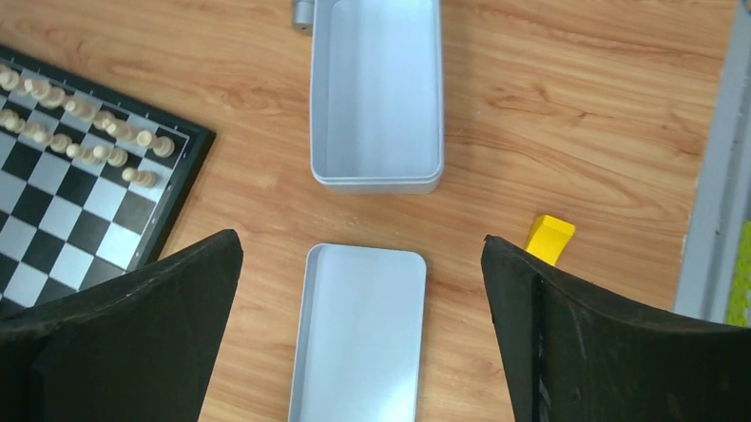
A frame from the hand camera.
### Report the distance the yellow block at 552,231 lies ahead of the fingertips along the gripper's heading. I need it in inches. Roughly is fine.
4 in

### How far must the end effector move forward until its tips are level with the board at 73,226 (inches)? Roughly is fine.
5 in

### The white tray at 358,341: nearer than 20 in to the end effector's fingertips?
yep

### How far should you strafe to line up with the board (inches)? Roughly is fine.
10 in left

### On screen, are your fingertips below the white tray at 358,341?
nope

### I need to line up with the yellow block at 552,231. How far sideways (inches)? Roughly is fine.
6 in right

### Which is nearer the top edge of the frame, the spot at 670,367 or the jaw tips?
the jaw tips

